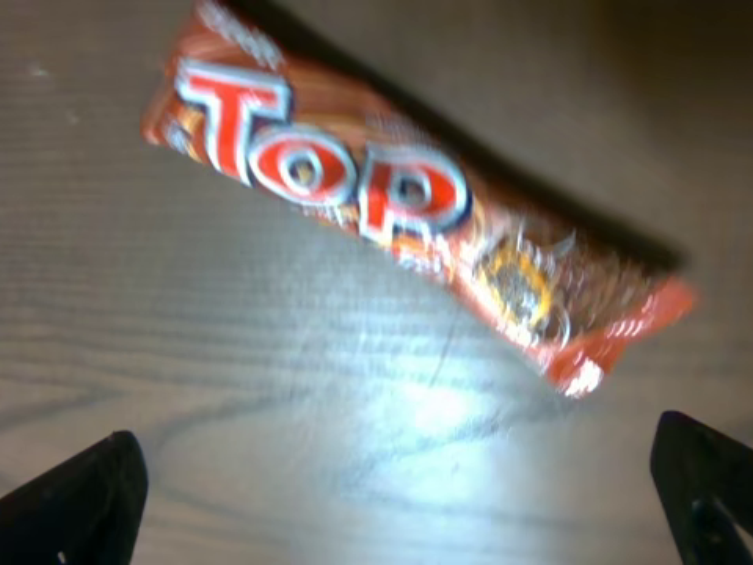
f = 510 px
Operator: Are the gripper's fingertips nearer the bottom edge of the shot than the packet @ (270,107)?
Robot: Yes.
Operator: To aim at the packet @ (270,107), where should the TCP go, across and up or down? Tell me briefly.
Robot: 3.4 cm left and 5.5 cm up, roughly.
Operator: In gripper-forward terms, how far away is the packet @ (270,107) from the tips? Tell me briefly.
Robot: 8.5 cm in the pointing direction.
